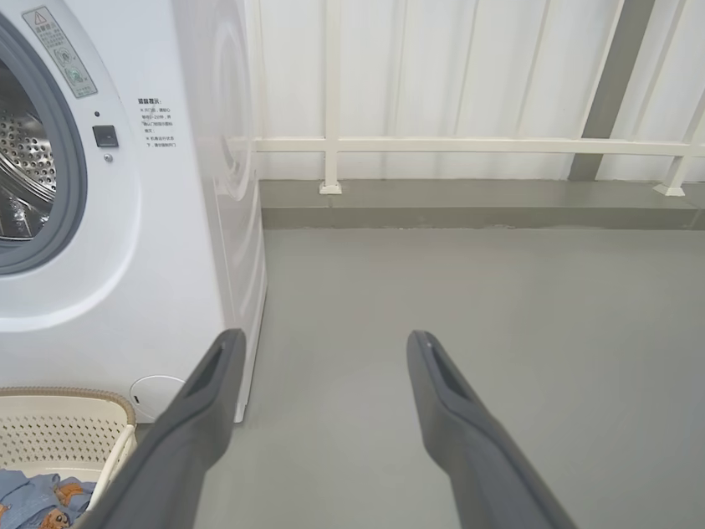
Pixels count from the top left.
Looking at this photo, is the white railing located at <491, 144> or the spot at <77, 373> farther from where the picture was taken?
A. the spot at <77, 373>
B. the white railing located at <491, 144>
B.

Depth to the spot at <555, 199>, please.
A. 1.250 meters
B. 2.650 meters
A.

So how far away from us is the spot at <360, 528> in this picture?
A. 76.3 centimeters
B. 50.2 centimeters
B.

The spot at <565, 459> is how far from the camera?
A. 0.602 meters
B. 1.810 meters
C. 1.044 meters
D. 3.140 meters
A.

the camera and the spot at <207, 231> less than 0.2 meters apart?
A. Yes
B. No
B.

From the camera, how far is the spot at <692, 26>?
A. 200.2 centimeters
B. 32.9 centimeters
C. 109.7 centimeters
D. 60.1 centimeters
C.

